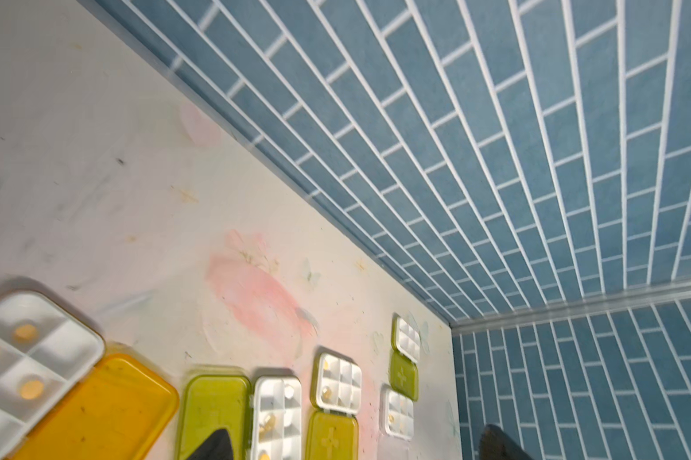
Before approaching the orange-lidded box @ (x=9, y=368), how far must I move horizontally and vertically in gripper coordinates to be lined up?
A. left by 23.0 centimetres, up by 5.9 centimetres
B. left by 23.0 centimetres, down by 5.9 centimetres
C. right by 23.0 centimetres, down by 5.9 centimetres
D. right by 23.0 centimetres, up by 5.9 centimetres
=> B. left by 23.0 centimetres, down by 5.9 centimetres
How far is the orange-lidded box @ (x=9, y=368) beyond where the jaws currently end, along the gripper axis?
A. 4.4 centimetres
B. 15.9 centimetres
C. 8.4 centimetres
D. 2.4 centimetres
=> C. 8.4 centimetres
